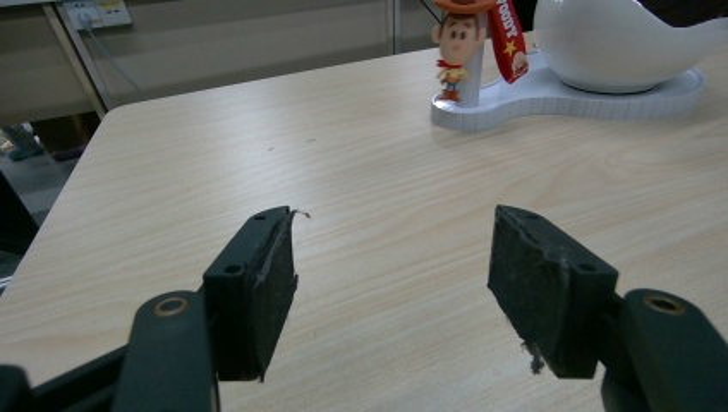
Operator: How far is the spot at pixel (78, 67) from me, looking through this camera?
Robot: About 129.2 cm from the camera.
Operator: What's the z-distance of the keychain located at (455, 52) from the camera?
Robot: 28.4 cm, roughly.
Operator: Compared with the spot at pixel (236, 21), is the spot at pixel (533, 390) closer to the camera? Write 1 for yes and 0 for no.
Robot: 1
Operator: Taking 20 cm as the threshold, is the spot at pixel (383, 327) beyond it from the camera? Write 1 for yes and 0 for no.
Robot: 0
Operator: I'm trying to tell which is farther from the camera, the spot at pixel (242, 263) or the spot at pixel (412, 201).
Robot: It's the spot at pixel (412, 201).
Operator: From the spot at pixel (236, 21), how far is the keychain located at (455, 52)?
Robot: approx 139.7 cm
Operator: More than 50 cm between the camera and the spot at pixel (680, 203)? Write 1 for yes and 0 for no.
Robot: 0
